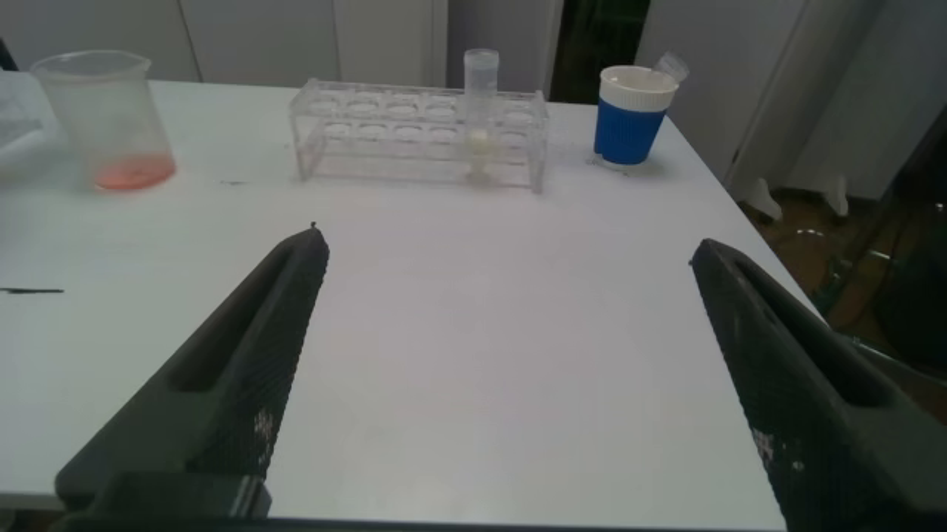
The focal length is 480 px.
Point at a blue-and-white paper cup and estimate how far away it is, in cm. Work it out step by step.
Location: (637, 89)
Endpoints: (631, 164), (641, 67)
Apparent size = √((641 − 631)² + (164 − 67)²) = 98 px
Actual size ≈ 10.1 cm
Depth = focal length × actual size / apparent size = 480 × 10.1 / 98 = 49.5 cm
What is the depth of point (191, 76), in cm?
133.3
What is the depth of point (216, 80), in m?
1.344
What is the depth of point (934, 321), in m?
1.221
